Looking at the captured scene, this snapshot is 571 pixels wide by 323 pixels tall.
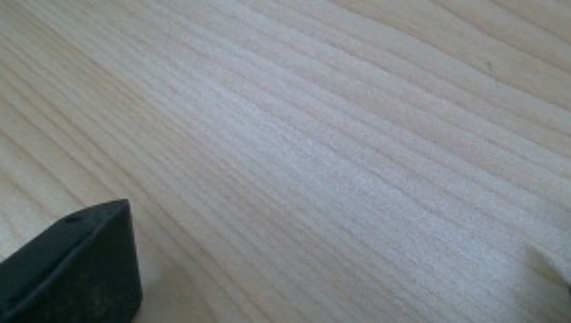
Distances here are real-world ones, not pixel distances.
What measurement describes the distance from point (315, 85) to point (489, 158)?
49mm

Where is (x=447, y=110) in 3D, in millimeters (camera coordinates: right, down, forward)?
(43, -13, 116)

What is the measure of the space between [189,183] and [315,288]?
40 millimetres

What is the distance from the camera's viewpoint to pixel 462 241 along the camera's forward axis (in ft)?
0.324

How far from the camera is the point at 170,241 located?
10.3 cm

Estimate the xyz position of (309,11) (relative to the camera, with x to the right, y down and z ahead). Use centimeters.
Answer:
(0.7, -4.5, 13.6)

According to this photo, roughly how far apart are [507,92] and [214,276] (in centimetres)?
9.0

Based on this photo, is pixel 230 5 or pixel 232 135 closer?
pixel 232 135

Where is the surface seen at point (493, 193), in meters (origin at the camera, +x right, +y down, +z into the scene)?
(0.050, 0.008, 0.104)

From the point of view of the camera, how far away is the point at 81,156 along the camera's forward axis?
0.378 feet

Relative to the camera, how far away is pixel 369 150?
0.112 meters

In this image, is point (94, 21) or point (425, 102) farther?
point (94, 21)

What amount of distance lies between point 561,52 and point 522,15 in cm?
1.7

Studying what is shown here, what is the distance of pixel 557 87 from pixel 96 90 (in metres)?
0.125

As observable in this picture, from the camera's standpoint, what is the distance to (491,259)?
9.6 centimetres

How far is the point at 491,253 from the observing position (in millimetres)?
97

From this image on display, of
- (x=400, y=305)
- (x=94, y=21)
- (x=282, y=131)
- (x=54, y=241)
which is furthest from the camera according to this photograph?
(x=94, y=21)

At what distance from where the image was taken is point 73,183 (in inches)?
4.39

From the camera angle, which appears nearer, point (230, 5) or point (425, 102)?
point (425, 102)

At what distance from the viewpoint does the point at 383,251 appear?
0.099 m

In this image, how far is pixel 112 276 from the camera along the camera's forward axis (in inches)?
2.94

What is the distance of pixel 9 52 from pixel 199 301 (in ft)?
0.305

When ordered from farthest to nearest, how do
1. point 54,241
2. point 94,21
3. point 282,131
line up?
point 94,21
point 282,131
point 54,241
